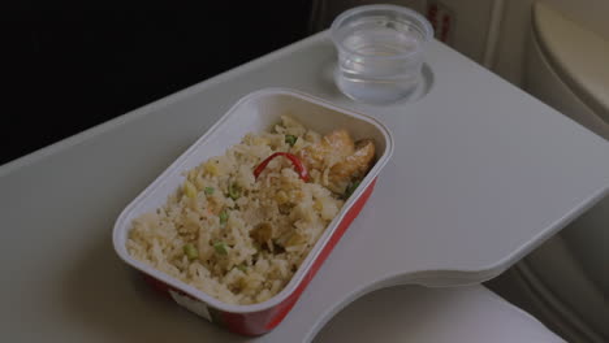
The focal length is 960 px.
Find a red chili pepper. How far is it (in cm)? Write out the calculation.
Position in the image: (288, 156)
Opposite edges: (259, 164), (306, 168)
Apparent size = sqrt((306 - 259)**2 + (168 - 164)**2) = 47 px
Physical size ~ 2.9 cm
Distance from the camera = focal length * physical size / apparent size = 960 * 2.9 / 47 = 59.2 cm
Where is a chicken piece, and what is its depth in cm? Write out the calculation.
Position in the image: (340, 157)
Opposite edges: (298, 156), (372, 159)
Apparent size = sqrt((372 - 298)**2 + (159 - 156)**2) = 74 px
Physical size ~ 4.6 cm
Distance from the camera = focal length * physical size / apparent size = 960 * 4.6 / 74 = 59.7 cm
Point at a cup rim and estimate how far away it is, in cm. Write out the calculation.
Position in the image: (389, 8)
Opposite edges: (331, 27), (432, 27)
Apparent size = 432 - 331 = 101 px
Physical size ~ 7.3 cm
Distance from the camera = focal length * physical size / apparent size = 960 * 7.3 / 101 = 69.4 cm
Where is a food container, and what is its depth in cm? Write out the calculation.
Position in the image: (215, 146)
Opposite edges: (173, 299), (335, 107)
Apparent size = sqrt((335 - 173)**2 + (299 - 107)**2) = 251 px
Physical size ~ 15.2 cm
Distance from the camera = focal length * physical size / apparent size = 960 * 15.2 / 251 = 58.1 cm
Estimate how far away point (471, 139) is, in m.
0.643
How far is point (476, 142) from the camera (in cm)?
64.0
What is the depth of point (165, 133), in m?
0.650
